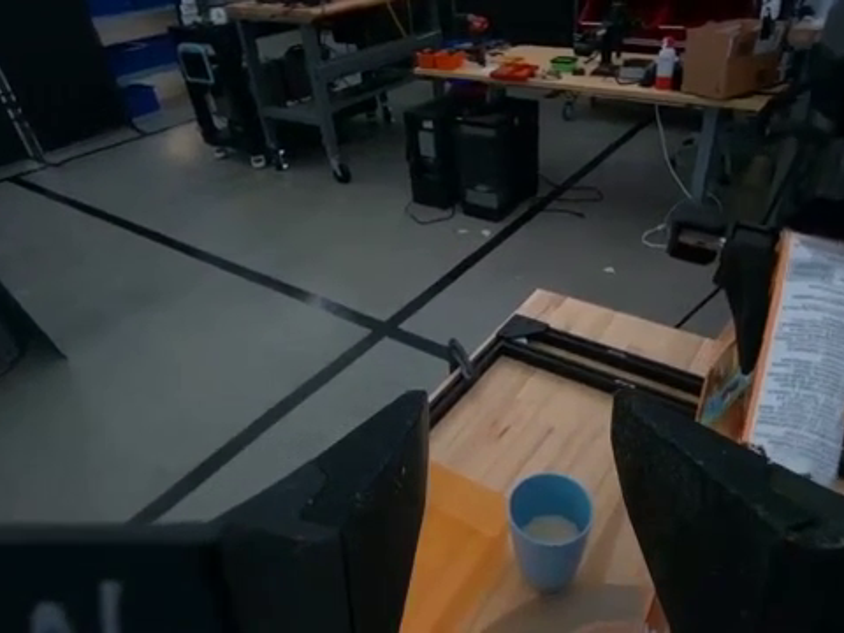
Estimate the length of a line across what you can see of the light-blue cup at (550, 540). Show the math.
Actual size ≈ 11.3 cm
Edges: (550, 473), (550, 591)
Size in the image = 591 - 473 = 118 px
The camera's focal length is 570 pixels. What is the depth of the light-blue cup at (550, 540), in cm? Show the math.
Depth = focal length · actual size / size in the image = 570 · 11.3 / 118 = 54.6 cm
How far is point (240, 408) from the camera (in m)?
2.011
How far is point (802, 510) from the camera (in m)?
0.062
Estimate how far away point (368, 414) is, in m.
1.963
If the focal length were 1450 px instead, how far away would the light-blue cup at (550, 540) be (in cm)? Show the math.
Depth = focal length · actual size / size in the image = 1450 · 11.3 / 118 = 138.9 cm
